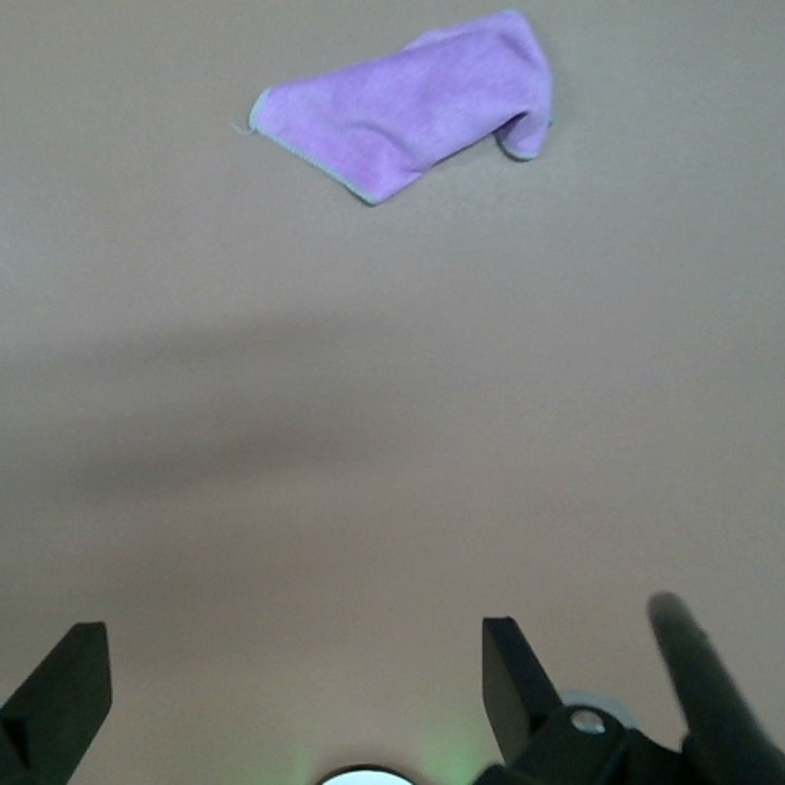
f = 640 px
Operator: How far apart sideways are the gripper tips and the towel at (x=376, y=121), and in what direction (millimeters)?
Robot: right by 45 mm
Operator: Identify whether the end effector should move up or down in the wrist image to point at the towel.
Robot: up
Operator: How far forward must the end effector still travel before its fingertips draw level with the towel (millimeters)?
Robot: 371 mm
